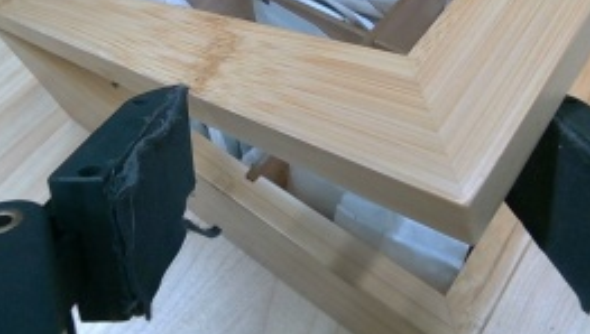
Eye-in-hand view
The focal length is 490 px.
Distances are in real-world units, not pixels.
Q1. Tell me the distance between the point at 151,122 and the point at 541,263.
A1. About 18.4 centimeters.

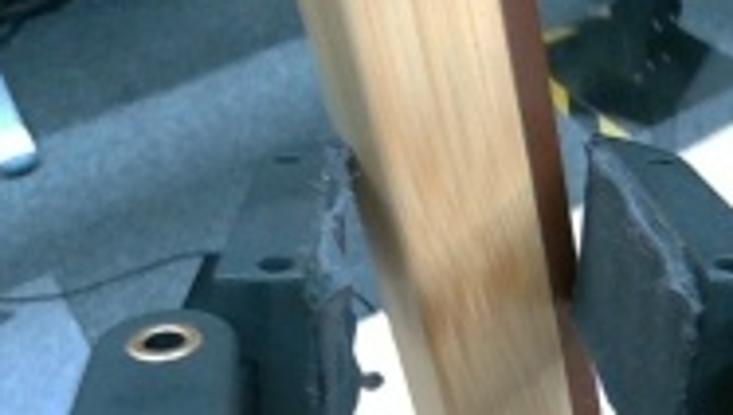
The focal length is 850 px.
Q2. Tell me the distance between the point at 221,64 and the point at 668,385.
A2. About 168.7 centimeters.

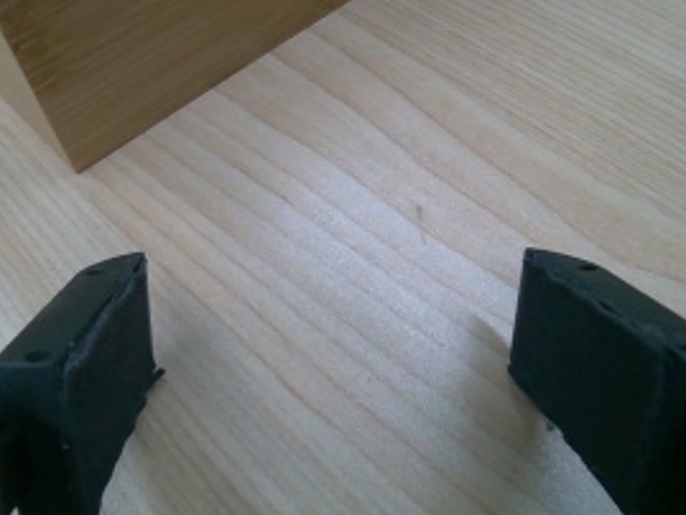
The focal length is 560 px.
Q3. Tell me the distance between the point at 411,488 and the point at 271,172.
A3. About 7.1 centimeters.

